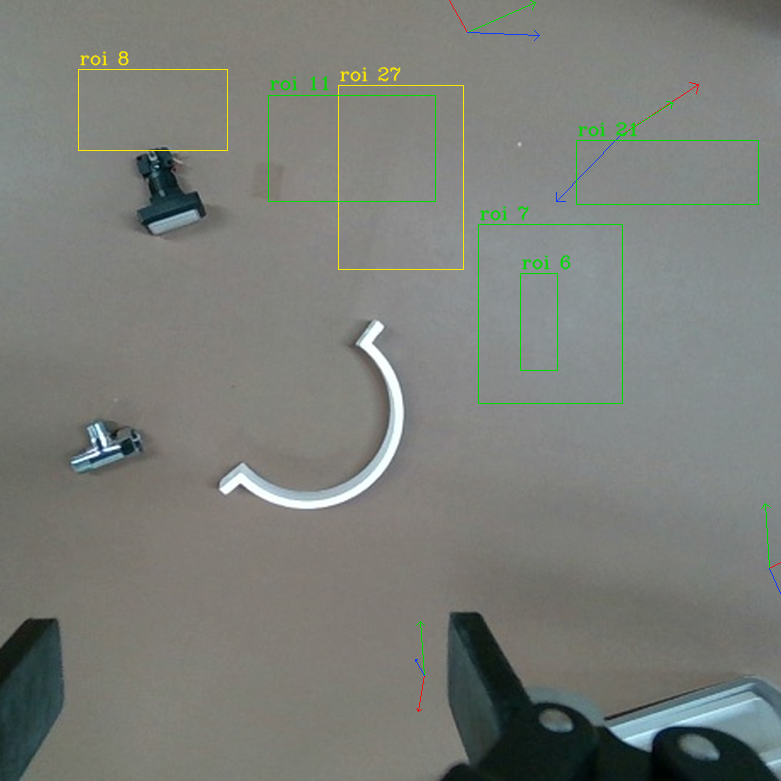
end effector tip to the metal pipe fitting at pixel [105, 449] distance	41.2 centimetres
